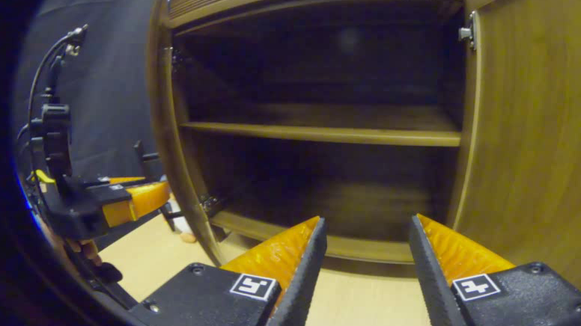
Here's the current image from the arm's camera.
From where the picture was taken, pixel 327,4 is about 26.3cm away.
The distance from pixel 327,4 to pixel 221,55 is 34.2cm.
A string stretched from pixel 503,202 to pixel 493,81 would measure 13.3cm.
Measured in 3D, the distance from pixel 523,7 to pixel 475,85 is 12.4cm.
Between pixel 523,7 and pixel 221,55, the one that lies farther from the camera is pixel 221,55.
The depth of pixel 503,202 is 14.9cm.
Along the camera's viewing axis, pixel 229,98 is 58.4cm out.
